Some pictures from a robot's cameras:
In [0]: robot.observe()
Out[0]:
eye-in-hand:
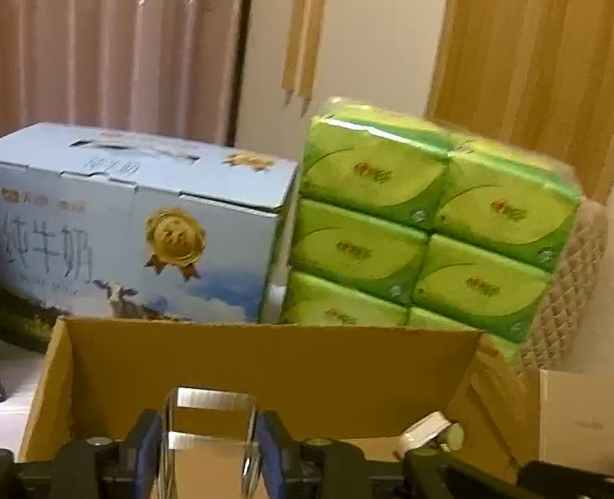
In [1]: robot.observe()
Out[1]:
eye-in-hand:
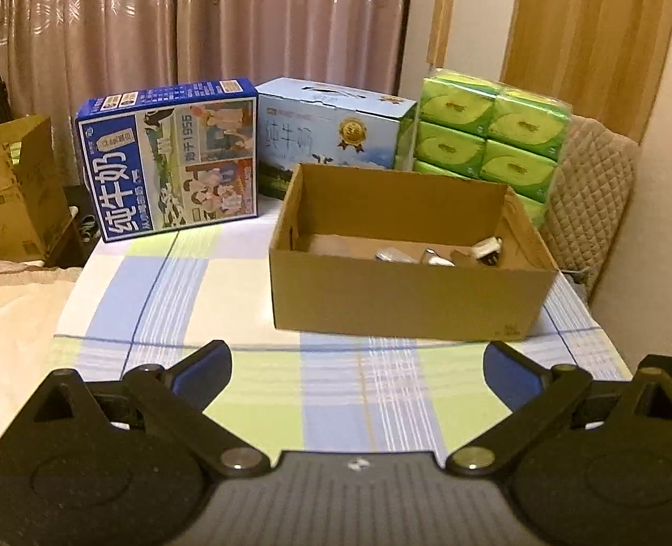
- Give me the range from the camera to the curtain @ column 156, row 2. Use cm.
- 112.2 cm
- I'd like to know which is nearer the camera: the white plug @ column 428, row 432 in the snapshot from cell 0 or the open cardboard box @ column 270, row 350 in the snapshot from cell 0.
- the open cardboard box
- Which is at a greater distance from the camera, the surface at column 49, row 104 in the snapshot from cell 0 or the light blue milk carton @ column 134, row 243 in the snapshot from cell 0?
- the surface at column 49, row 104 in the snapshot from cell 0
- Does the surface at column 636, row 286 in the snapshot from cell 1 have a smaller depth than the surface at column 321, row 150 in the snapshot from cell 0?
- no
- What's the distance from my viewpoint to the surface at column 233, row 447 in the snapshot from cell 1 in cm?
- 6.5 cm
